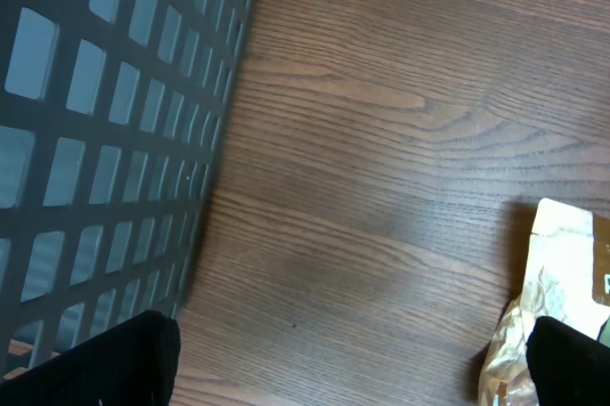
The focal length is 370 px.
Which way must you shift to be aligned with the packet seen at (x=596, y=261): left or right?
right

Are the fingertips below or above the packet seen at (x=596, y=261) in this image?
below

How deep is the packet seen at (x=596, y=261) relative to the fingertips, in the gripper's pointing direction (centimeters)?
about 14.4 cm

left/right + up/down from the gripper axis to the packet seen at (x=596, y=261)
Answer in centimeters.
right by 17.6 cm, down by 8.0 cm

